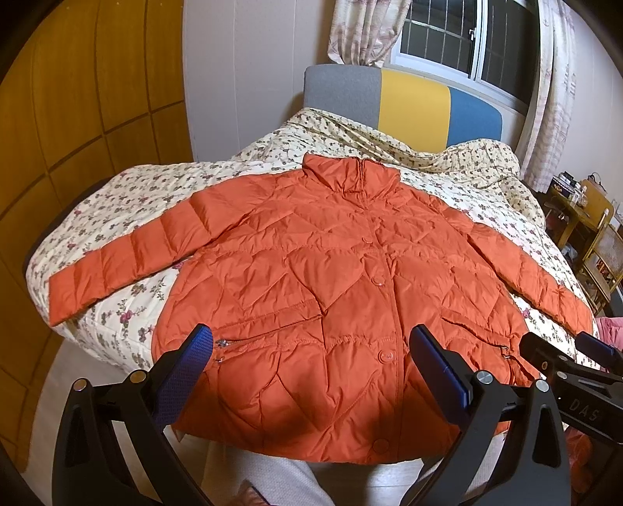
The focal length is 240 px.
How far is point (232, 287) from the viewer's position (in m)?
0.28

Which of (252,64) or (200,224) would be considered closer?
(200,224)

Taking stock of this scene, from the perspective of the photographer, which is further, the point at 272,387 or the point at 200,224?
the point at 200,224

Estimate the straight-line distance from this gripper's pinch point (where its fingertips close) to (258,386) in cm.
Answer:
11.7

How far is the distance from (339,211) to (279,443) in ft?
1.22

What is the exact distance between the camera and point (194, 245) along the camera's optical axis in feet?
1.14

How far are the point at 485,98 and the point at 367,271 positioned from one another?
1.69 metres

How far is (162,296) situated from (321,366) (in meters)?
0.24

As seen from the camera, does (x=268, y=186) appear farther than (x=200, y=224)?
Yes

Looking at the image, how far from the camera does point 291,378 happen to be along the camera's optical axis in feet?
0.67

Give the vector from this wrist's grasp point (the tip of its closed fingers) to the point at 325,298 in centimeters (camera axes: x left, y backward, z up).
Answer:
(-1.7, -13.7, -0.8)

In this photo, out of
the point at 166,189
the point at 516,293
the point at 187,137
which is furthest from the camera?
the point at 187,137

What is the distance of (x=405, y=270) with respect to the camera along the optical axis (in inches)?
12.15

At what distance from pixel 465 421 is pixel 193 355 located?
106 millimetres

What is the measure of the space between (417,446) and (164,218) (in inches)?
20.31

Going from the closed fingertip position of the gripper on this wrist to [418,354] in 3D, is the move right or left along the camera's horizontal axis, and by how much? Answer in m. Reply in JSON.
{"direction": "right", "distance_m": 0.050}

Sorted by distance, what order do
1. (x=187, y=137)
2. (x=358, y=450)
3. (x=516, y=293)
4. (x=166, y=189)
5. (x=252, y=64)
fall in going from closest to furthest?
(x=358, y=450) < (x=516, y=293) < (x=166, y=189) < (x=252, y=64) < (x=187, y=137)

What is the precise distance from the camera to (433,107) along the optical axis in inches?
36.25

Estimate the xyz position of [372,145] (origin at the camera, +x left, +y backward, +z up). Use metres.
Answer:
(-0.297, -1.037, 0.552)

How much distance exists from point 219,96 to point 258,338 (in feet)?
5.69

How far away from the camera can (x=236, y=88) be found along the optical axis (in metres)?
1.26

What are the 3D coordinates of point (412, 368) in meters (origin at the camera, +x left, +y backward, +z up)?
(-0.103, -0.209, -0.109)

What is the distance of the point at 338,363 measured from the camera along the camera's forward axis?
21.3 centimetres

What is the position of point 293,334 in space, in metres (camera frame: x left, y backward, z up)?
(0.017, -0.236, -0.074)

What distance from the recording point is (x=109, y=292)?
286 millimetres

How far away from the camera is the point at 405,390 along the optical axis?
196mm

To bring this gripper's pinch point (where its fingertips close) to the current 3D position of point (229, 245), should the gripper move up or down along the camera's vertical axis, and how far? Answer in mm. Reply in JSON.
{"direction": "up", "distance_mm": 57}
